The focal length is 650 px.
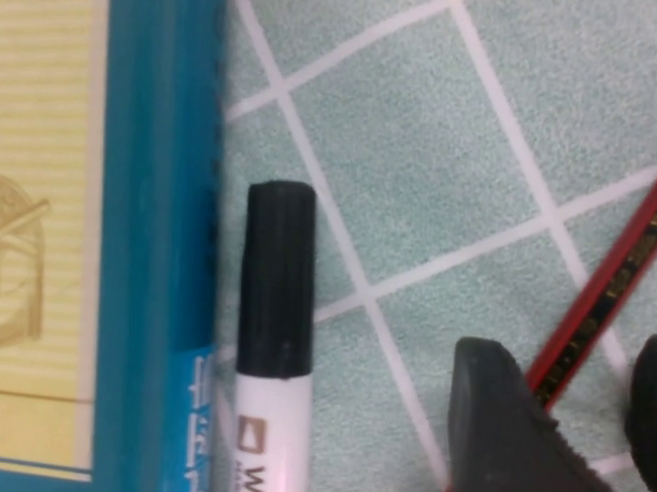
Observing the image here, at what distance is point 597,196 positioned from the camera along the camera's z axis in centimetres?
12.7

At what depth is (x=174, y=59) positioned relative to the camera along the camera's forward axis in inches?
4.68

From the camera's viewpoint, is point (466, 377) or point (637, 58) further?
point (637, 58)

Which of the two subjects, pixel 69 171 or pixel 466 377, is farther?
pixel 69 171

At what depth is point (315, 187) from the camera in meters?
0.139

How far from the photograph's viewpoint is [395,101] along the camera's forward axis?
13.5cm

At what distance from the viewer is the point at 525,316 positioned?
130mm

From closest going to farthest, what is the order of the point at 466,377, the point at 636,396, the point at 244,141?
the point at 466,377
the point at 636,396
the point at 244,141

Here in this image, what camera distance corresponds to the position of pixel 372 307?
0.137 meters

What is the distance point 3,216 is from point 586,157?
11.4 cm

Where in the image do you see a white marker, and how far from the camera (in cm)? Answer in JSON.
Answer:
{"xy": [274, 355], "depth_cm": 12.8}

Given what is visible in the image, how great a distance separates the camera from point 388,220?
0.136 meters

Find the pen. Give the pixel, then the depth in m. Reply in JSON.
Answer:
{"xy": [601, 300], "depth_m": 0.127}

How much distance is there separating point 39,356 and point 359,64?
87mm

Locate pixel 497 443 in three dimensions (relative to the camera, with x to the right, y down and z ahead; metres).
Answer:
(0.019, 0.023, 0.076)

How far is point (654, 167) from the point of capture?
12.5 centimetres

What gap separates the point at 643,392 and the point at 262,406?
6.9 centimetres

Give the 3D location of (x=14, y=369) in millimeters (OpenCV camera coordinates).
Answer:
(-62, 24, 129)

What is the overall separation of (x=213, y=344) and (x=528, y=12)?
0.091 meters
